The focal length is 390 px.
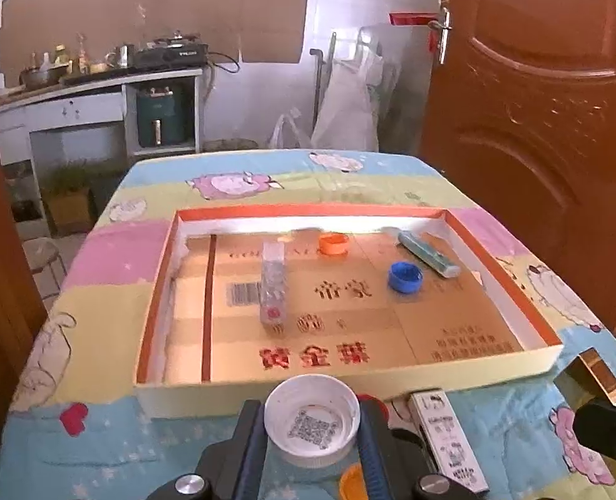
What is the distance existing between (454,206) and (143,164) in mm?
514

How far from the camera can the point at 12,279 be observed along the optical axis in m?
0.23

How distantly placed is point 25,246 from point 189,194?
3.312 ft

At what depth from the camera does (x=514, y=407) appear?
0.22 meters

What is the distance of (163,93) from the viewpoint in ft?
5.14

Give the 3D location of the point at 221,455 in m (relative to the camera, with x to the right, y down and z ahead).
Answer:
(-0.022, 0.051, 0.085)

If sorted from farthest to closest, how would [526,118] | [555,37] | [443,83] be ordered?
[443,83], [526,118], [555,37]

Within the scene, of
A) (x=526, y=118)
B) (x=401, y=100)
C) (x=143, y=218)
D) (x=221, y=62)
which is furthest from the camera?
(x=221, y=62)

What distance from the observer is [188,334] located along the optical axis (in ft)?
0.87

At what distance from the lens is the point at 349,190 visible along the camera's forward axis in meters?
0.53

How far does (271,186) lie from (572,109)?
0.59 m

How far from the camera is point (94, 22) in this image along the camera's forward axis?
1.59m

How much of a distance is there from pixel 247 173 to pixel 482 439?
484mm

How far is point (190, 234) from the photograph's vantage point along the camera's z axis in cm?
38.7

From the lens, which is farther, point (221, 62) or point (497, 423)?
point (221, 62)

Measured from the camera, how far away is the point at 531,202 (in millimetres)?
723

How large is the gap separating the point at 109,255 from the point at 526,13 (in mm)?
911

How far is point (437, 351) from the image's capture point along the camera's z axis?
0.27m

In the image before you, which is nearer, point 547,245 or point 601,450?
point 601,450

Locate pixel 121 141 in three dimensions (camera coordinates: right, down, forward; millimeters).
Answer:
(-928, -576, 1734)

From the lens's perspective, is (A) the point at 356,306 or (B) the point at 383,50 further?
(B) the point at 383,50

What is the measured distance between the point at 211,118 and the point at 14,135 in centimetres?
104.8

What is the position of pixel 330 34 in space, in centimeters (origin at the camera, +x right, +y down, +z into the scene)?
(11.7, -123.2, 193.0)
